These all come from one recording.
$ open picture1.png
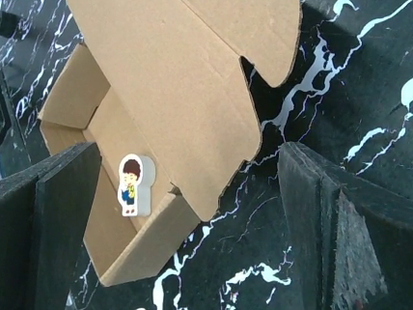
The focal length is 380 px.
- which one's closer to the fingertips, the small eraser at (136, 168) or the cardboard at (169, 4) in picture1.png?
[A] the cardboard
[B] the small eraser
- A
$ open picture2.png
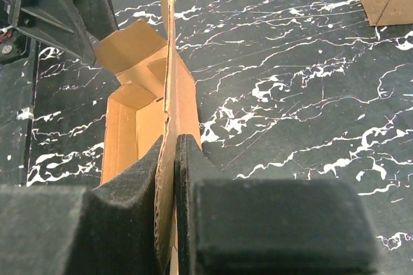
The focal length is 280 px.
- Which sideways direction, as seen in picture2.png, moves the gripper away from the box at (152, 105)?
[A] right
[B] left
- A
